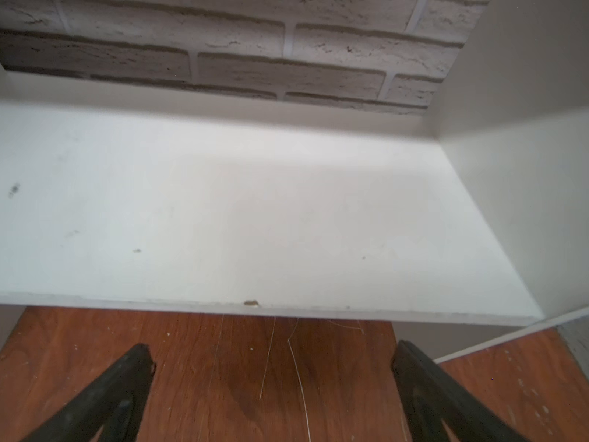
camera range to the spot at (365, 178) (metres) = 0.16
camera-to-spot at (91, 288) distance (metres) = 0.09
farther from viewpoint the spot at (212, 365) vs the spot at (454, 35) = spot at (454, 35)
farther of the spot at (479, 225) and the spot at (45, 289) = spot at (479, 225)
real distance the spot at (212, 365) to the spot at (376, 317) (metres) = 0.14
